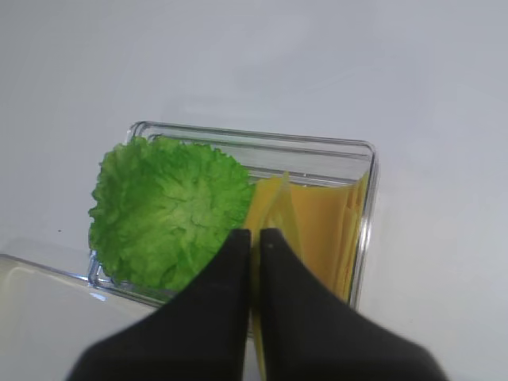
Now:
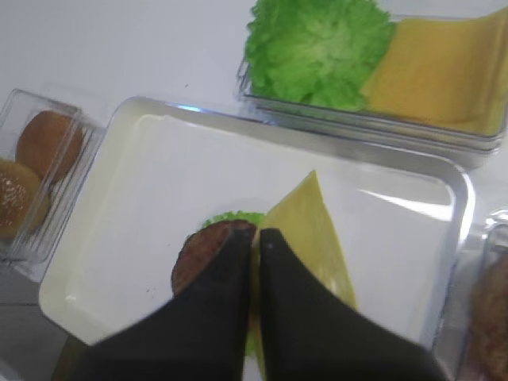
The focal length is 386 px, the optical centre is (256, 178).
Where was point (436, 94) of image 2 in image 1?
hidden
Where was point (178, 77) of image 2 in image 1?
[50, 220]
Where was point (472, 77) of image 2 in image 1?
[324, 262]
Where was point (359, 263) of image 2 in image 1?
out of view
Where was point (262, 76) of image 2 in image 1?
[114, 259]
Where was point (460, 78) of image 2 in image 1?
[313, 260]
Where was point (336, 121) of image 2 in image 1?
hidden
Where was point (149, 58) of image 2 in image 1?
[20, 196]
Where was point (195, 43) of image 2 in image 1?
[68, 180]
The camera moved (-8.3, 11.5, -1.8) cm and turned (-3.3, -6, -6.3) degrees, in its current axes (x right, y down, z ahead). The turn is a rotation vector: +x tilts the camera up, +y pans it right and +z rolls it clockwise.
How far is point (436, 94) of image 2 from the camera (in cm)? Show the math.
In image 1: hidden, so can't triangulate
Depth by eye ≈ 28.0 cm
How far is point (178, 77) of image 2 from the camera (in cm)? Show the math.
In image 1: (50, 220)
Lens distortion: small
Corrected for the turn = (50, 220) rotated by (3.3, 6, 6.3) degrees = (98, 177)
Shift in y = 177 - 77 = 100 px
Pixels from centre = 177 - 178 = -1 px
Depth = (focal length × move down - pixels from centre × move ahead) / shift = (386 × 11.5 - (-1) × (-1.8)) / 100 = (4439 - 1.8) / 100 = 4437.2 / 100 = 44.4 cm
